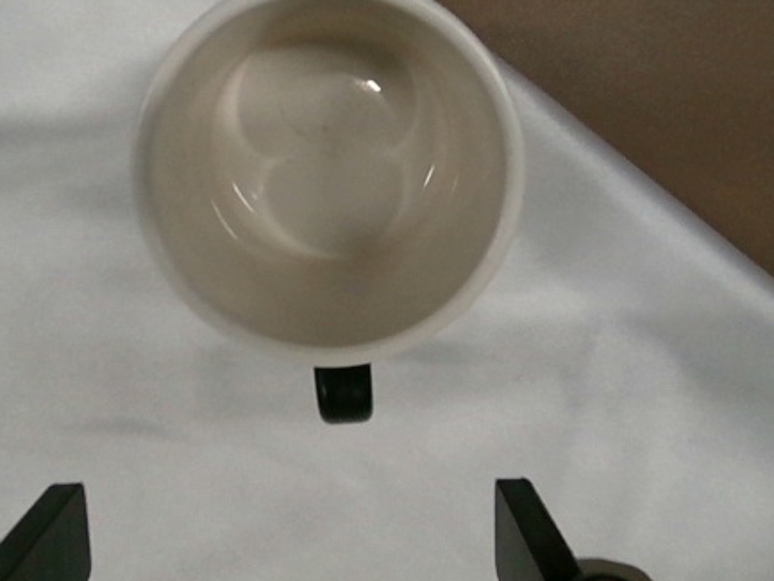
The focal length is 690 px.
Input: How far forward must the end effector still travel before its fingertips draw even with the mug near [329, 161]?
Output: That'd be 84 millimeters.
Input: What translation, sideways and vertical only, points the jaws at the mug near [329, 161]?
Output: I'd say 9 millimeters right and 77 millimeters up.
